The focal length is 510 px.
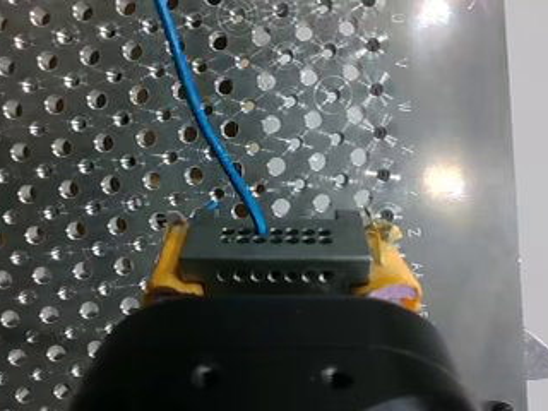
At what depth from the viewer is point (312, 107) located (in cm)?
24.5

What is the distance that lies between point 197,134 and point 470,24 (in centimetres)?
13.7

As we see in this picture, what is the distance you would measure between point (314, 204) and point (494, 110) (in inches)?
3.77

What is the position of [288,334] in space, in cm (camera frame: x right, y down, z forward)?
(0.2, 2.0, 7.9)

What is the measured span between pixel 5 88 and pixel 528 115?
0.826 feet

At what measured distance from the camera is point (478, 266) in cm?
25.2

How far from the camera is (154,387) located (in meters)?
0.071

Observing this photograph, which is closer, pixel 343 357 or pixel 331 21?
pixel 343 357

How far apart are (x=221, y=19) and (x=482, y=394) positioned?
0.735ft

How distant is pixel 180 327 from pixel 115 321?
19.1 cm

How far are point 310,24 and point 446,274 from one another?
13.7cm

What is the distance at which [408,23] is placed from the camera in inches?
9.47

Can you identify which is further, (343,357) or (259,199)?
(259,199)

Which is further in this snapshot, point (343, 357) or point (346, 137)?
point (346, 137)

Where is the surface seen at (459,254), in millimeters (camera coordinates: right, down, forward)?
(91, 24, 252)

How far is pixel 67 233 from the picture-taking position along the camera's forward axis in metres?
0.252

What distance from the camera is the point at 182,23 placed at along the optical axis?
0.241 m

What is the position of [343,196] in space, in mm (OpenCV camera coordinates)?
(34, -5, 249)

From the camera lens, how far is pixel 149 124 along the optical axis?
24.6 cm

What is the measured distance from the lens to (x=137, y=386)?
0.071 meters

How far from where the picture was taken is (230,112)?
0.245m
